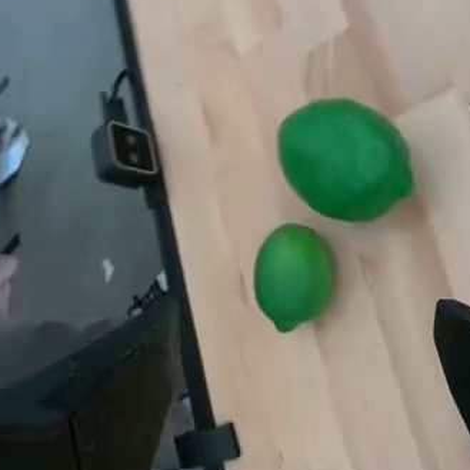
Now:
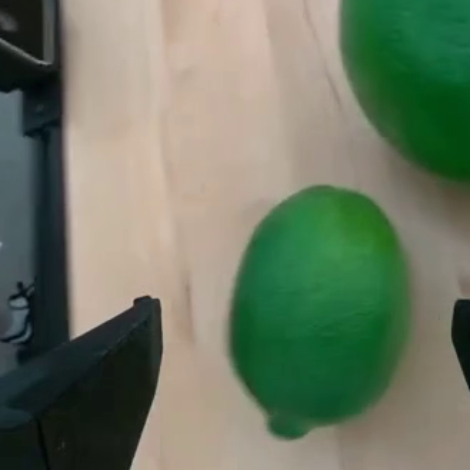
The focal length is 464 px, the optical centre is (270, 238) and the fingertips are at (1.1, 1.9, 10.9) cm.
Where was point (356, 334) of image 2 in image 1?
[300, 287]
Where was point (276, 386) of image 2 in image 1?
[273, 309]
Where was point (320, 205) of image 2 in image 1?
[282, 235]
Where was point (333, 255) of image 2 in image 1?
[287, 257]
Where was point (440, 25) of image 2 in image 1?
[308, 159]
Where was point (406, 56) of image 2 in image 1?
[300, 171]
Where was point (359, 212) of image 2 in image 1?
[297, 237]
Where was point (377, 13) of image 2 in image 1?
[288, 155]
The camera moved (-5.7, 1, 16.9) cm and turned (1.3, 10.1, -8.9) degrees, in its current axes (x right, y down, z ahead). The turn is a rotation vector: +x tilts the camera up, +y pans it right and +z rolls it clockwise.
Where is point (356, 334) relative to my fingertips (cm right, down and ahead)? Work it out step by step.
Match in image 1: (300, 287)
Lens distortion: small
Without the rotation = (300, 287) rotated by (-1.3, -10.1, 8.9) degrees = (209, 296)
Shift in x = 209 − 356 = -147 px
Pixels from centre = 209 − 270 = -61 px
Depth = (focal length × move right − pixels from centre × move ahead) / shift = (464 × (-5.7) − (-61) × 16.9) / (-147) = (-2644.8 − (-1030.9)) / (-147) = -1613.9 / (-147) = 11.0 cm
Right of the camera = (x − centre x) × depth / focal length = (356 − 270) × 11.0 / 464 = 2.0 cm
Down from the camera = (y − centre y) × depth / focal length = (334 − 238) × 11.0 / 464 = 2.3 cm
From the fingertips = (right, down, depth) − fingertips = (2.0, 2.3, 11.0) − (1.1, 1.9, 10.9) = (0.9, 0.4, 0.1) cm
Between the fingers? yes
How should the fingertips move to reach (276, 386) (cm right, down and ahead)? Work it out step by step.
Match in image 1: (273, 309)
Lens distortion: small
Without the rotation = (273, 309) rotated by (-1.3, -10.1, 8.9) degrees = (178, 314)
Shift in x = 178 − 276 = -98 px
Pixels from centre = 178 − 270 = -92 px
Depth = (focal length × move right − pixels from centre × move ahead) / shift = (464 × (-5.7) − (-92) × 16.9) / (-98) = (-2644.8 − (-1554.8)) / (-98) = -1090 / (-98) = 11.1 cm
Right of the camera = (x − centre x) × depth / focal length = (276 − 270) × 11.1 / 464 = 0.1 cm
Down from the camera = (y − centre y) × depth / focal length = (386 − 238) × 11.1 / 464 = 3.5 cm
From the fingertips = (right, down, depth) − fingertips = (0.1, 3.5, 11.1) − (1.1, 1.9, 10.9) = (-1.0, 1.6, 0.2) cm
Between the fingers? maybe
